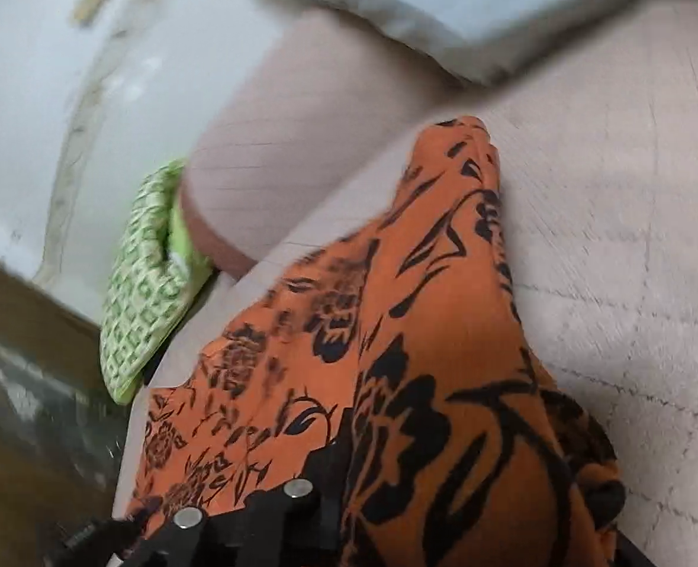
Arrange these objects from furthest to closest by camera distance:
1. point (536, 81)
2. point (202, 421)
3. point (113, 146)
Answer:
point (113, 146) → point (202, 421) → point (536, 81)

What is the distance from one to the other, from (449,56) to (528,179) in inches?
4.87

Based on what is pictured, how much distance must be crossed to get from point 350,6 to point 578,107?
23.4 centimetres

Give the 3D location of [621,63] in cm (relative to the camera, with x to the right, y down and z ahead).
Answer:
(17.8, -15.9, 16.1)

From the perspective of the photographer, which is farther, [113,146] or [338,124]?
[113,146]

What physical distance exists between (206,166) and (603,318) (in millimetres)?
521

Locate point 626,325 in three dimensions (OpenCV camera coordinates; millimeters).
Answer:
(102, 13, 105)

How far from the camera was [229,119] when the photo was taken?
1.483 ft

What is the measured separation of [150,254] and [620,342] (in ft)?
2.131

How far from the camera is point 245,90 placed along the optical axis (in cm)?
43.3

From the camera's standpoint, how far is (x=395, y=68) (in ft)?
1.101

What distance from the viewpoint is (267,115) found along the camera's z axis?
1.359 ft

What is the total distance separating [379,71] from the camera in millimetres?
342

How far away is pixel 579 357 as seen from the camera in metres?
0.115

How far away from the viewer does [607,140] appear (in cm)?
14.9

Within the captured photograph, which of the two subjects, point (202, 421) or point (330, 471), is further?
point (202, 421)

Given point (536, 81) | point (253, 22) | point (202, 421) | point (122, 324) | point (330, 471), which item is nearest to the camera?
point (330, 471)

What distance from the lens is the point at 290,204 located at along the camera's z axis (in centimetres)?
46.5

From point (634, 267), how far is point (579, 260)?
27 millimetres

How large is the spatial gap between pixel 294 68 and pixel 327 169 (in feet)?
0.448

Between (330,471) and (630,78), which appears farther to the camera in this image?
(630,78)

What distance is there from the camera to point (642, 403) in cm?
8.7

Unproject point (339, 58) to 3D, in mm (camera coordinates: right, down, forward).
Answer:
(-16, -250, 349)
